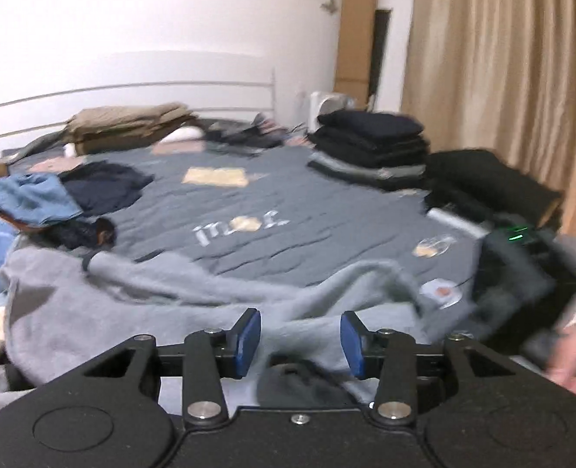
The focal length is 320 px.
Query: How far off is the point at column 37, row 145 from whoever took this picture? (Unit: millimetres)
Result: 1187 mm
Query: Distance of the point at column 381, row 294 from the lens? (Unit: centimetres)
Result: 32.8 cm
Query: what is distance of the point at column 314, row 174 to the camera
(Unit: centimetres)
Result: 107.4 cm
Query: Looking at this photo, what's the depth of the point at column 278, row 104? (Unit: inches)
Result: 82.1 in
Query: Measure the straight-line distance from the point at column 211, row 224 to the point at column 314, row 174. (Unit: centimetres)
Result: 53.1 cm
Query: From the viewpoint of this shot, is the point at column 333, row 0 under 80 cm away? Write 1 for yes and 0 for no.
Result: 0
